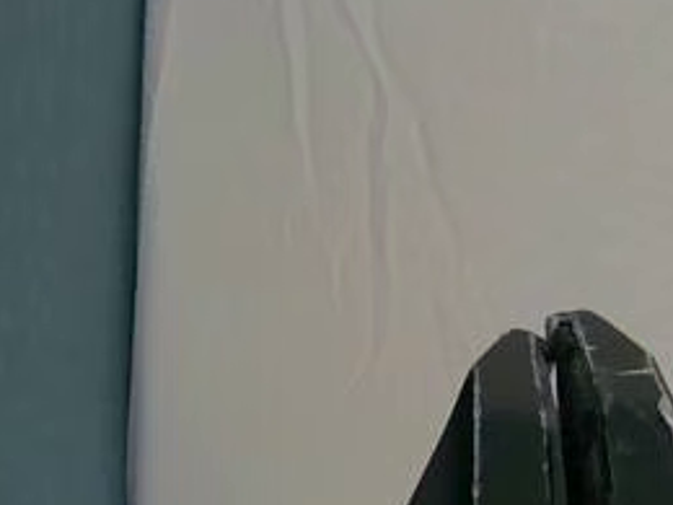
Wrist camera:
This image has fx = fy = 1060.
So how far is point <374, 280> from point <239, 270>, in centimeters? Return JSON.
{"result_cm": 7.0}
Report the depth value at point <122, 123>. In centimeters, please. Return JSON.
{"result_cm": 62.8}
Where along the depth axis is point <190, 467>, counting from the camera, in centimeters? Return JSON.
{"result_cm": 46.2}
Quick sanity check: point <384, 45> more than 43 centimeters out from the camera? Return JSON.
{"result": true}
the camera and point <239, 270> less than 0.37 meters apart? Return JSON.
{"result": false}
